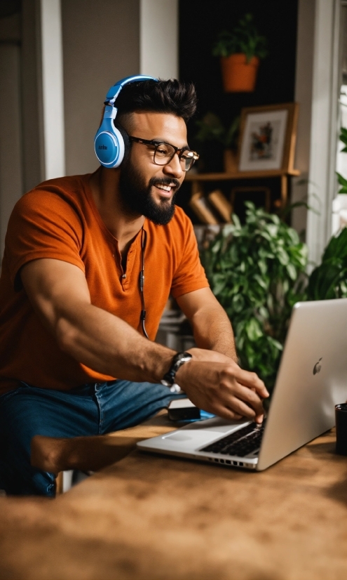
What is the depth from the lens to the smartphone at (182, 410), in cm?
136.2
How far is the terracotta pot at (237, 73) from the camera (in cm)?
372.3
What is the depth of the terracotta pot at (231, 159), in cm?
379.1
